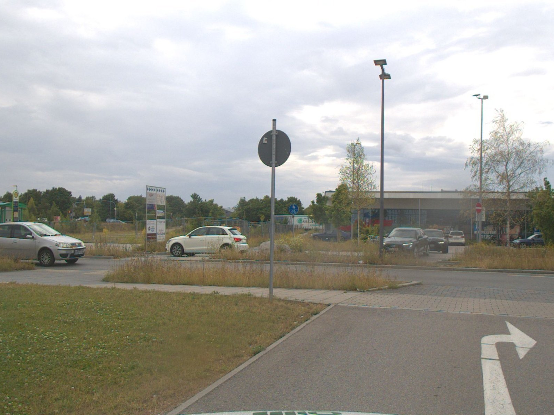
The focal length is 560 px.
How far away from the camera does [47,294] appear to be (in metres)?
9.41

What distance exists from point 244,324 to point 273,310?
3.36 feet

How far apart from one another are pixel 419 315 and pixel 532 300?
13.2ft

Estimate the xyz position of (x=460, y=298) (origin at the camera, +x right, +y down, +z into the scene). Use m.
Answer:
(3.67, 1.74, 11.23)

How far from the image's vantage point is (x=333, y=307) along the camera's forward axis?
29.4ft

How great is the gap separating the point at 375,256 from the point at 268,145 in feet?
38.0

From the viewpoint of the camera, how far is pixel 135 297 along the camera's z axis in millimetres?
9355

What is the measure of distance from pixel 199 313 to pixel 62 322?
6.34 ft

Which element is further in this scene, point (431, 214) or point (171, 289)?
point (431, 214)

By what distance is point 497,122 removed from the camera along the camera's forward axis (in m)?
32.9

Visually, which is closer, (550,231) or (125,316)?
(125,316)

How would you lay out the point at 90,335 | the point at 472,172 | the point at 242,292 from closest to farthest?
the point at 90,335, the point at 242,292, the point at 472,172

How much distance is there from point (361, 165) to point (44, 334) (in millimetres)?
30805

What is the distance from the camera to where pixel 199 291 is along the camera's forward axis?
1137 centimetres

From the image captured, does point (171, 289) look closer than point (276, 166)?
No

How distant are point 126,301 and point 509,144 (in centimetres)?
2895

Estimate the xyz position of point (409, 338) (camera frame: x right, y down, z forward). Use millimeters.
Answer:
(1627, 1542, 6917)

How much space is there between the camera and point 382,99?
825 inches

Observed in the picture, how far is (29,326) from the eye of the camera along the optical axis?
6880mm

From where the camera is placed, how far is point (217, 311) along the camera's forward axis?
8406 mm

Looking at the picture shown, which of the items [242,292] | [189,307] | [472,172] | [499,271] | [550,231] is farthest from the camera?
[550,231]

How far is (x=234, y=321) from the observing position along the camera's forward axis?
25.3 ft

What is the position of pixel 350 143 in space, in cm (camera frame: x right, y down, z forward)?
(477, -396, 3623)
